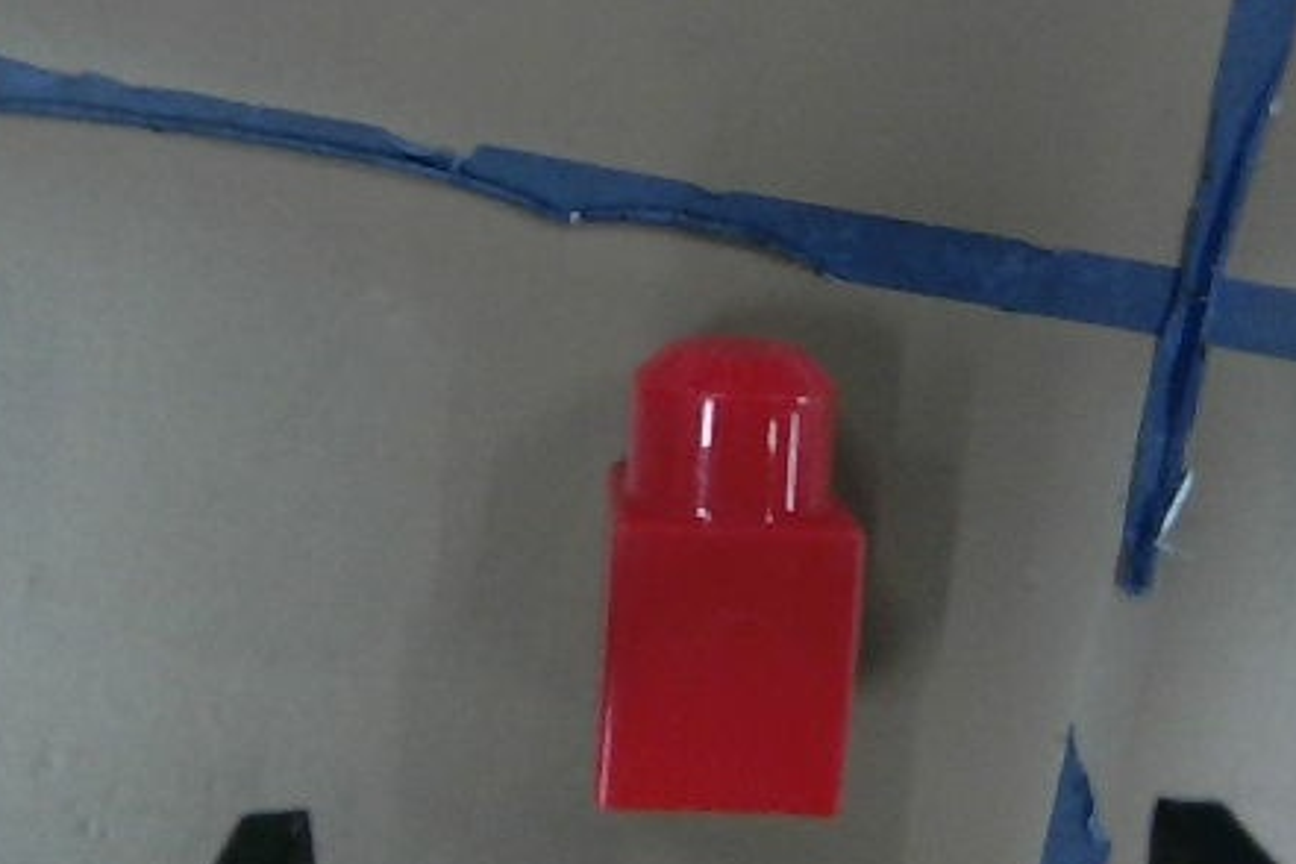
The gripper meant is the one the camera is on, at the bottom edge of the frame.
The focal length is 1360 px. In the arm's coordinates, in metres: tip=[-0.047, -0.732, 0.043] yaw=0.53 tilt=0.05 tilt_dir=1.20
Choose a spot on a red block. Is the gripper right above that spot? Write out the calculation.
Red block: at (739, 556)
Going straight down, the gripper lands at: (718, 811)
Error right in the picture ≈ 0.003 m
Error up in the picture ≈ 0.032 m
Picture right, in the arm's axes = (cos(yaw), sin(yaw)) = (cos(0.53), sin(0.53)) = (0.863, 0.506)
Picture up, in the arm's axes = (-sin(yaw), cos(yaw)) = (-0.506, 0.863)
Move = error right * picture right + error up * picture up = 0.003 * (0.863, 0.506) + 0.032 * (-0.506, 0.863) = (-0.014, 0.029) m
Goal = tip + move = (-0.047, -0.732) + (-0.014, 0.029) = (-0.061, -0.703) m
Length of the move = sqrt((-0.014)^2 + 0.029^2) = 0.032 m
Lined up (within 0.02 m)? 0.032 >= 0.02, so no
